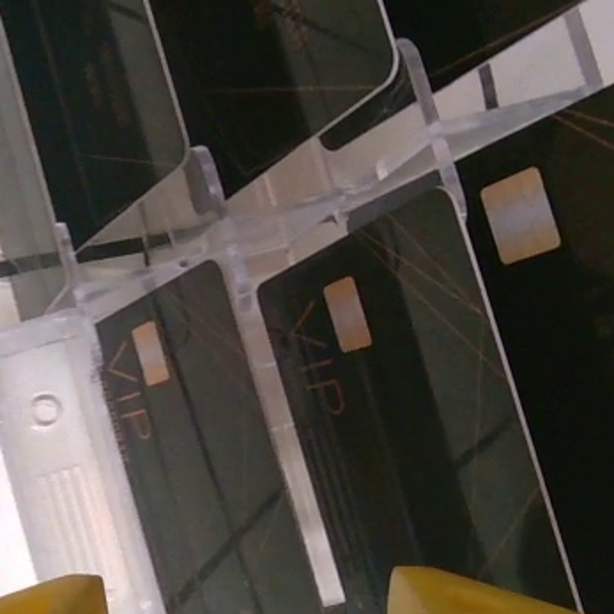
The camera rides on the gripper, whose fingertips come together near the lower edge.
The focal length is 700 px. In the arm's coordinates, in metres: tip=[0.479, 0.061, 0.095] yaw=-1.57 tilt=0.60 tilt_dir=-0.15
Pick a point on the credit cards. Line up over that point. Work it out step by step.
Credit cards: at (223, 503)
Where the gripper would land: (209, 533)
Offset right in the picture ≈ -0.001 m
Offset up in the picture ≈ 0.012 m
Picture right, in the arm's axes = (cos(yaw), sin(yaw)) = (cos(-1.57), sin(-1.57)) = (0.001, -1.000)
Picture up, in the arm's axes = (-sin(yaw), cos(yaw)) = (1.000, 0.001)
Move = offset right · picture right + offset up · picture up = -0.001 · (0.001, -1.000) + 0.012 · (1.000, 0.001) = (0.012, 0.001) m
Target = tip + move = (0.479, 0.061) + (0.012, 0.001) = (0.491, 0.062) m
Distance to move = √(0.012² + 0.001²) = 0.012 m
Lined up to begin with (within 0.02 m)? 0.012 < 0.02, so yes
